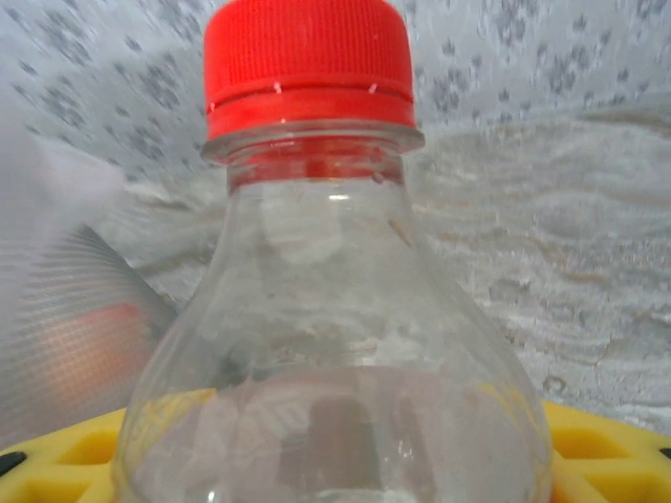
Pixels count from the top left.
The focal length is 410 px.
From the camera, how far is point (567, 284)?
32.1 centimeters.
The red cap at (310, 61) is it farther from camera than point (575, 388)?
No.
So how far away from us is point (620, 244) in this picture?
33.0 centimeters.
